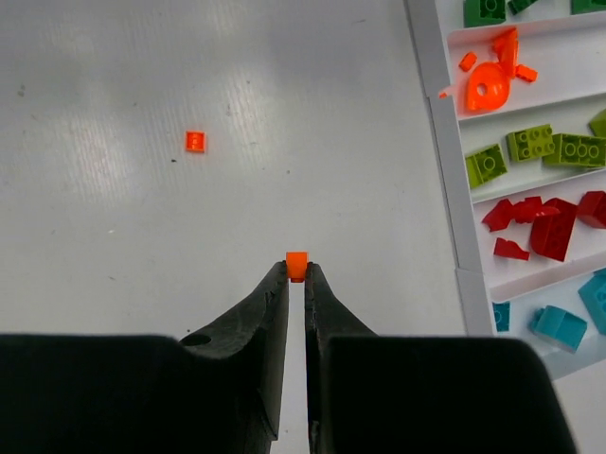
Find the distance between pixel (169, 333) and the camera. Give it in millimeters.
Maybe 328 millimeters.
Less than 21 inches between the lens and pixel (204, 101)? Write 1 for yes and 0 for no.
1
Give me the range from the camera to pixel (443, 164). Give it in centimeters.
Around 37.6 centimeters.
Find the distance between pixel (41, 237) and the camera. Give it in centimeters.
It's 30.1 centimeters away.
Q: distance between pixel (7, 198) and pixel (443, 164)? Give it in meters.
About 0.389 meters apart.
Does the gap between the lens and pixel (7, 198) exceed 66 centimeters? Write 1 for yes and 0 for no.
0
